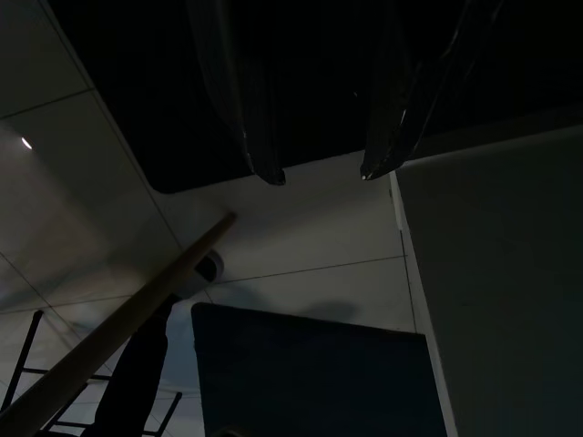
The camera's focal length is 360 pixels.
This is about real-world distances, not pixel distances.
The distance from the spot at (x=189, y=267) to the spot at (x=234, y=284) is 332 mm.
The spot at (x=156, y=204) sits 882 mm from the camera.
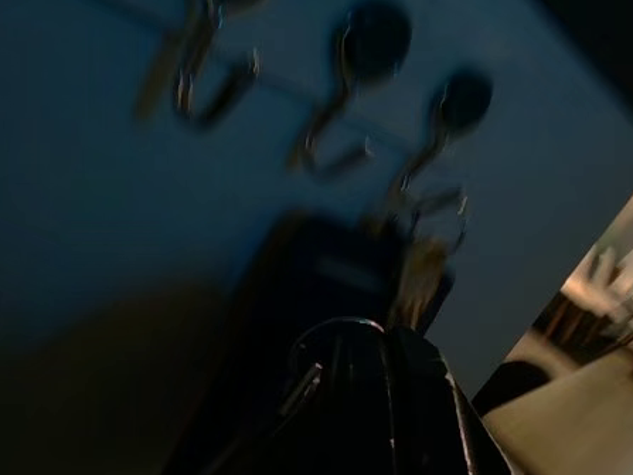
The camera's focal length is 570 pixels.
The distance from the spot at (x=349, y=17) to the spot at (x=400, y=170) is 48 mm.
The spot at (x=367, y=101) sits 132 mm from the camera.
